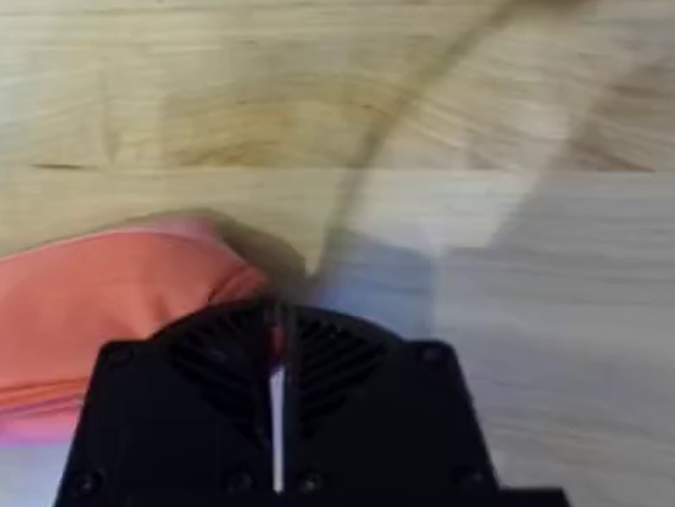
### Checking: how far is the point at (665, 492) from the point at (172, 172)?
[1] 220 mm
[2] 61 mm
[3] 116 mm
[1] 220 mm

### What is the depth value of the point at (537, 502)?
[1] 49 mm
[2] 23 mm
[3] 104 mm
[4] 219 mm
[3] 104 mm

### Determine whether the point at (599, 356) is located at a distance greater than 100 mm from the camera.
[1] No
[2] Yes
[2] Yes

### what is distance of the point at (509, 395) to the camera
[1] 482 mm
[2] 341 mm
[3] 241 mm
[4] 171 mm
[3] 241 mm

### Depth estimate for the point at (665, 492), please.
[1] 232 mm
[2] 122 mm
[1] 232 mm

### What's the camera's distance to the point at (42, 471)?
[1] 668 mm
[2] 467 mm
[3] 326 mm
[3] 326 mm

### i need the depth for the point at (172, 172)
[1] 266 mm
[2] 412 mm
[1] 266 mm

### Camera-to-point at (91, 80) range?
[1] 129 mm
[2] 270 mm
[2] 270 mm

